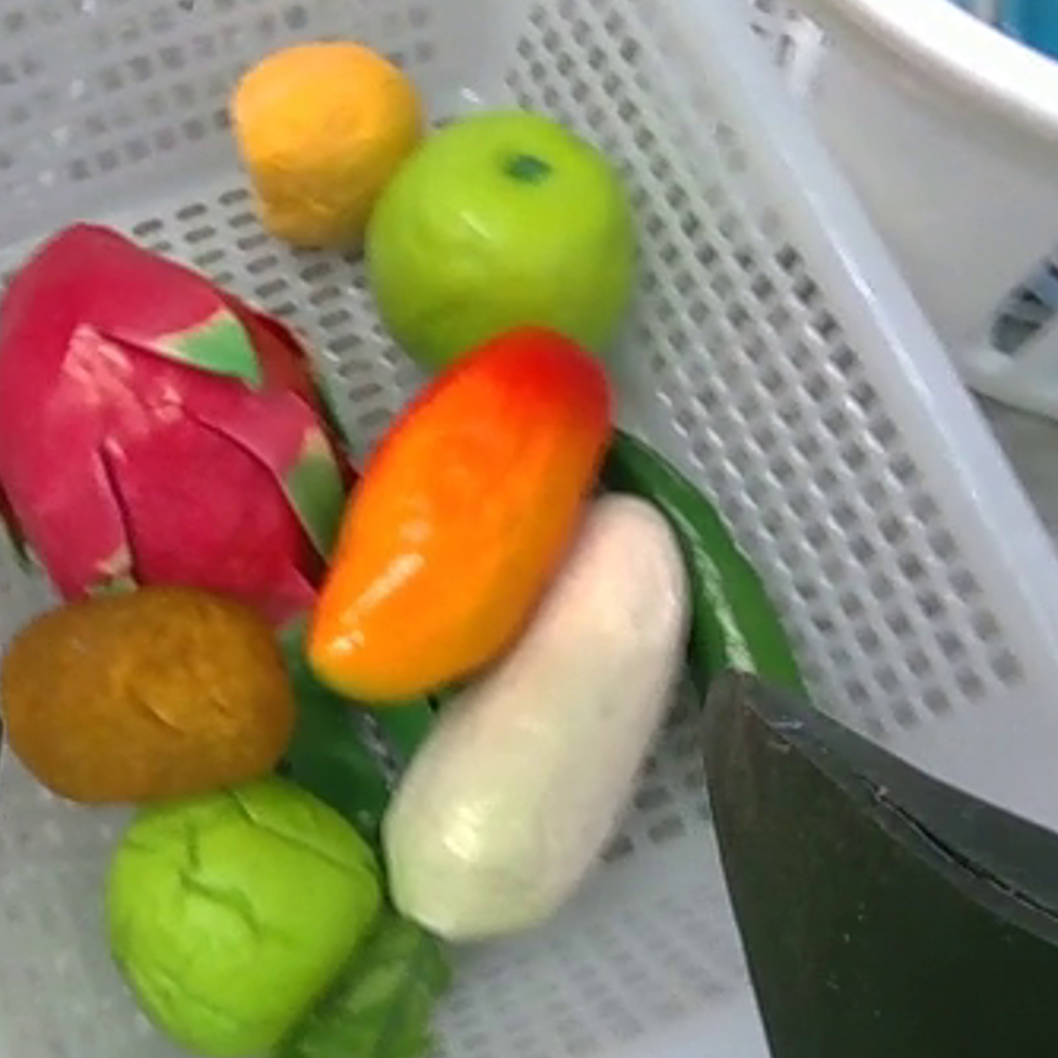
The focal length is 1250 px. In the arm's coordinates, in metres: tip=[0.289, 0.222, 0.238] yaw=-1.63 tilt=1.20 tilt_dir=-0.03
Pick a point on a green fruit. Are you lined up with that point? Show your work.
Green fruit: pixel (242, 894)
Where the gripper would land if lowered straight down: (417, 840)
Gap right in the image ≈ -0.039 m
Gap up in the image ≈ -0.013 m
Image right, in the arm's axes = (cos(yaw), sin(yaw)) = (cos(-1.63), sin(-1.63)) = (-0.059, -0.998)
Image up, in the arm's axes = (-sin(yaw), cos(yaw)) = (0.998, -0.059)
Move = gap right × image right + gap up × image up = -0.039 × (-0.059, -0.998) + (-0.013) × (0.998, -0.059) = (-0.011, 0.040) m
Target = tip + move = (0.289, 0.222) + (-0.011, 0.040) = (0.278, 0.262) m
Length of the move = √((-0.011)² + 0.040²) = 0.041 m
Lined up (within 0.02 m)? 0.041 ≥ 0.02, so no
